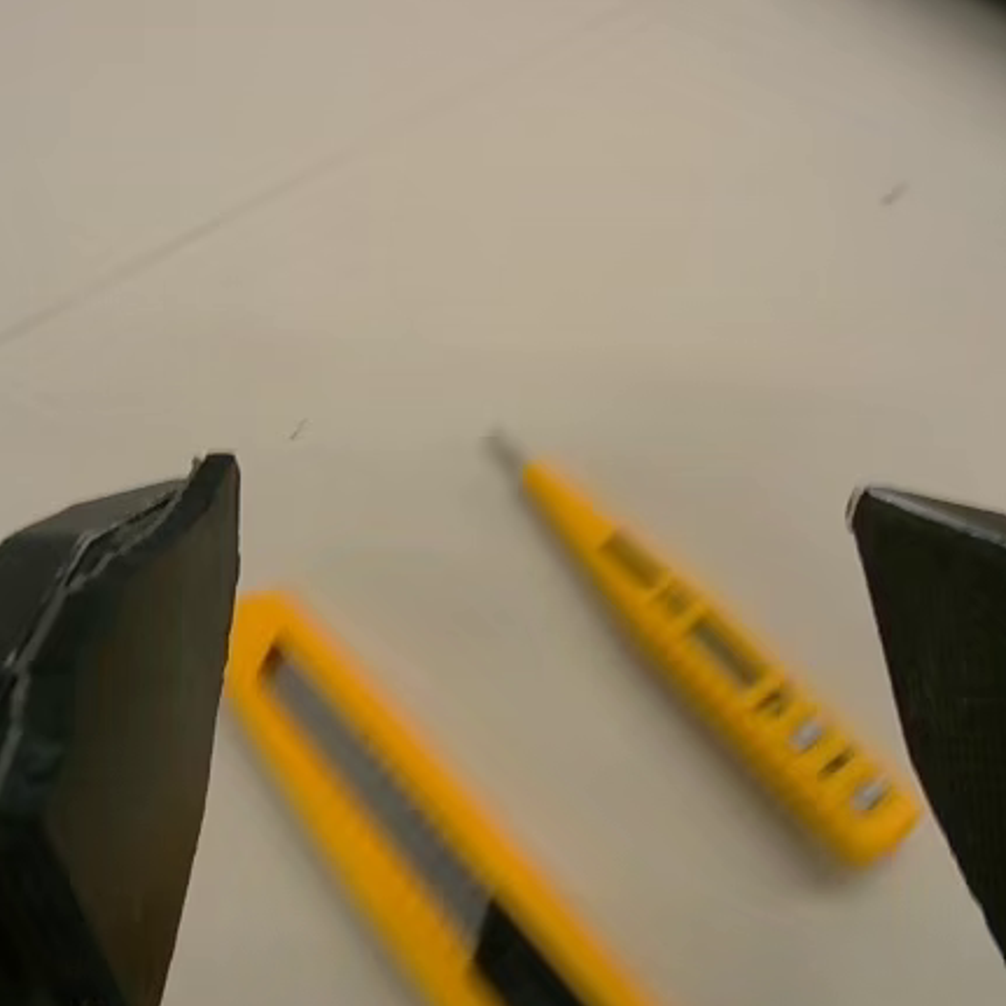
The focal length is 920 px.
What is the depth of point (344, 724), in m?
0.206
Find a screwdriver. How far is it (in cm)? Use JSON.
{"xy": [790, 745], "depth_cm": 17.5}
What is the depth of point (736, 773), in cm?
18.4
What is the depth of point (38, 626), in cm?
6.2
